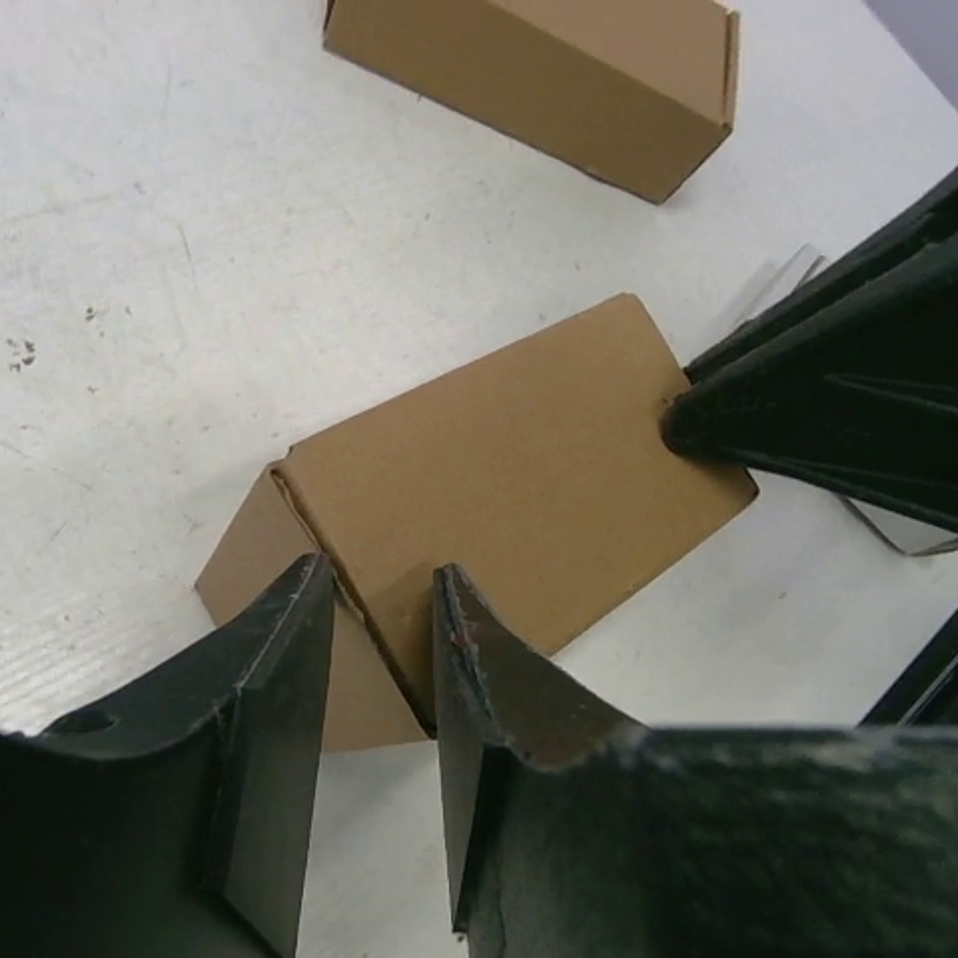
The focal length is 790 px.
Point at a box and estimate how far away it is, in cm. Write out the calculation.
Location: (523, 470)
Endpoints: (388, 401), (551, 652)
Size in pixels = sqrt((551 - 388)^2 + (652 - 401)^2) = 299 px
Actual size: about 6.0 cm
Depth = focal length * actual size / size in pixels = 790 * 6.0 / 299 = 15.9 cm
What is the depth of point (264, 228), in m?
0.30
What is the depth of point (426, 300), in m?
0.31
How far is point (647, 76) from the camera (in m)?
0.33
